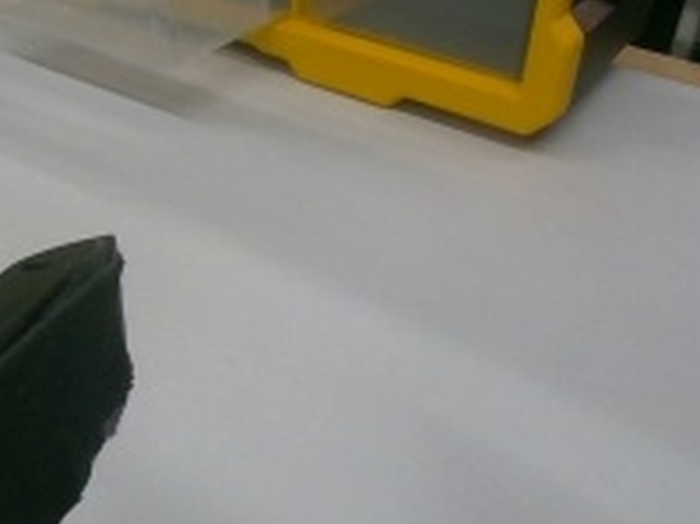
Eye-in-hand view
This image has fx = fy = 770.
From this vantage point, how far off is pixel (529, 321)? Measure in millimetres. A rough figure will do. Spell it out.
Two hundred thirty-seven millimetres.
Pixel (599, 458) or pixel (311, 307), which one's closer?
Pixel (599, 458).
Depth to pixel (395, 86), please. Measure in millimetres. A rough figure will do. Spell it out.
Three hundred forty-four millimetres.
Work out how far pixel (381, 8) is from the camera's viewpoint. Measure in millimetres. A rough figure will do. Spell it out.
Three hundred forty-three millimetres.
